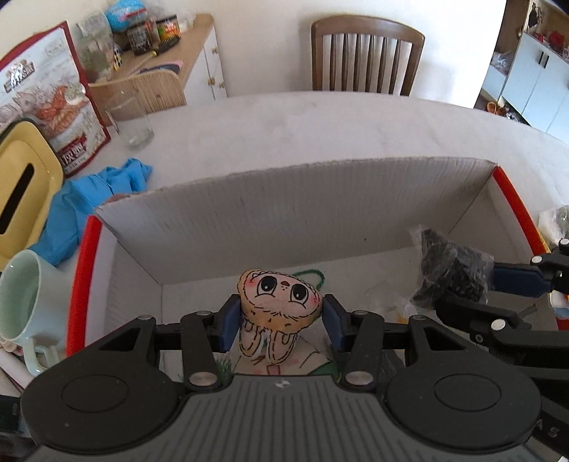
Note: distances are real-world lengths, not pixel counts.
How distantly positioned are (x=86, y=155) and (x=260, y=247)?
1.104ft

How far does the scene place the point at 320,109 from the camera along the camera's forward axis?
353 millimetres

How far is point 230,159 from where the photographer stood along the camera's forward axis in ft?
0.995

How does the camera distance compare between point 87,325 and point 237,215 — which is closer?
point 87,325

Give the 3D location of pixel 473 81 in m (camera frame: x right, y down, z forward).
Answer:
(0.980, -0.792, 0.920)

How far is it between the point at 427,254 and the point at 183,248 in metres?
0.159

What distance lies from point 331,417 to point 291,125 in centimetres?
34.1

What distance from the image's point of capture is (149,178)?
297mm

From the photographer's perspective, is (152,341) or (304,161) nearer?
(152,341)

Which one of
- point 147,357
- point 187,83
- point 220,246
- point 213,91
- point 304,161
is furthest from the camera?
point 213,91

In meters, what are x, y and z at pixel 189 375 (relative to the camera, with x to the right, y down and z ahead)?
(-0.024, 0.036, 0.060)

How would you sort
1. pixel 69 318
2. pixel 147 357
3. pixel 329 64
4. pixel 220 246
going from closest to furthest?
pixel 147 357 < pixel 69 318 < pixel 220 246 < pixel 329 64

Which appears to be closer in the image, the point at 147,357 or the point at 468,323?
the point at 147,357

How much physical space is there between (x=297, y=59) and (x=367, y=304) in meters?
1.000

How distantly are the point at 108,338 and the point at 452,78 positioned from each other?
1.467 metres

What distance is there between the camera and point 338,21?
0.666 metres

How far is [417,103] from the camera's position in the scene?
370 mm

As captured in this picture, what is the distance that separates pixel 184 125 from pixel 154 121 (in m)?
0.068

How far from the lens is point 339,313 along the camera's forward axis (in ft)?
0.362

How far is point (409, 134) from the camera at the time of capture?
32.3cm

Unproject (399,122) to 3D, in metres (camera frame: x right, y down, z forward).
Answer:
(0.173, -0.168, 0.337)

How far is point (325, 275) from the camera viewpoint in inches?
8.66

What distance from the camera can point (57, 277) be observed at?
0.172 metres
